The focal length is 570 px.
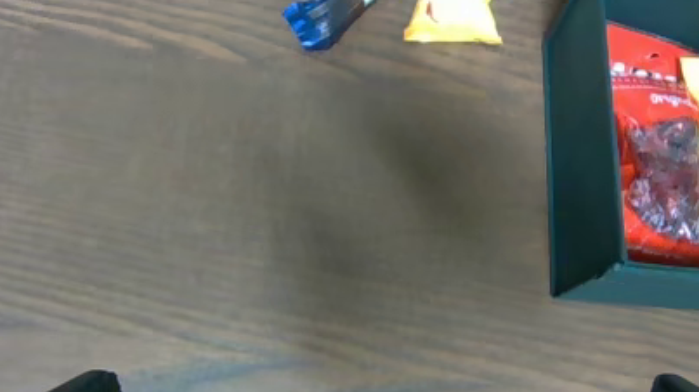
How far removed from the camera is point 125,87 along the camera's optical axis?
363mm

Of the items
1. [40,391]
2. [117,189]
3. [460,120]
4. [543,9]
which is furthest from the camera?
[543,9]

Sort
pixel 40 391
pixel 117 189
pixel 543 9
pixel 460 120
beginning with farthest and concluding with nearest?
pixel 543 9 → pixel 460 120 → pixel 117 189 → pixel 40 391

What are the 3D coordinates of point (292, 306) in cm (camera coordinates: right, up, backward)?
(-3.2, -6.2, -31.7)

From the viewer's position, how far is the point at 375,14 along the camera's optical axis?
390 millimetres

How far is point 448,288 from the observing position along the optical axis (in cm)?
32.3

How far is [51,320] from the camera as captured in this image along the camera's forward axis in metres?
0.310

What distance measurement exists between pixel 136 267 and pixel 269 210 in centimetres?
8.1

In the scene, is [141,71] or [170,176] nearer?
[170,176]

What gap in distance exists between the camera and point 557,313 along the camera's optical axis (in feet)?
1.049

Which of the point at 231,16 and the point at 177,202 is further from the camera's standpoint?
the point at 231,16

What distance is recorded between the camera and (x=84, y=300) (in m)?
0.315

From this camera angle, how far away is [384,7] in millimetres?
392

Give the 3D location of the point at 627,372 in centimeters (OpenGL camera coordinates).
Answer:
(15.7, -10.0, -30.9)

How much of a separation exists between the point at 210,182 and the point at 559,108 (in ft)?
0.714

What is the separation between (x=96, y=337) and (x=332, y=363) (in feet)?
0.419

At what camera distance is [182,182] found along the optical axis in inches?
13.44

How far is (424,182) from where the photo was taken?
346 millimetres

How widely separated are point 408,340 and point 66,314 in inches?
7.36

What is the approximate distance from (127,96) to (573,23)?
0.916 feet

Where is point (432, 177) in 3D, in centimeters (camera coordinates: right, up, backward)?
(5.2, 1.1, -34.7)

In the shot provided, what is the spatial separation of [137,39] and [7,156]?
10.7 centimetres

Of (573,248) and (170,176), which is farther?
(170,176)
